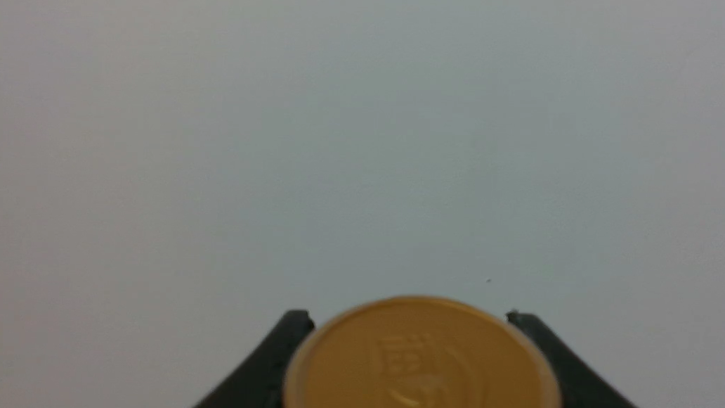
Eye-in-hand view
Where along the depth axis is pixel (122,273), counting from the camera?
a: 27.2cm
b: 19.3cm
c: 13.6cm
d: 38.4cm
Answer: d: 38.4cm
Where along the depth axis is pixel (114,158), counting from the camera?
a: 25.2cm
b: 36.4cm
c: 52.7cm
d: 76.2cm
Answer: b: 36.4cm
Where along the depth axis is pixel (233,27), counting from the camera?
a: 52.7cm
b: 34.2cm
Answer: b: 34.2cm
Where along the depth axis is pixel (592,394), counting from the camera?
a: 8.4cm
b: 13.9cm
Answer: a: 8.4cm
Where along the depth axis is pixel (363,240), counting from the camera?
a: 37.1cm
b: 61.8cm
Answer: a: 37.1cm
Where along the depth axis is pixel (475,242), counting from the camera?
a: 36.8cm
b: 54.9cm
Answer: a: 36.8cm
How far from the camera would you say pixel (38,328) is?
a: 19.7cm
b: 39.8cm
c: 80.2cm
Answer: b: 39.8cm
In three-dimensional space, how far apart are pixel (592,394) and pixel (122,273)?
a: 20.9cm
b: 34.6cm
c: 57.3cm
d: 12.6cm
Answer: b: 34.6cm
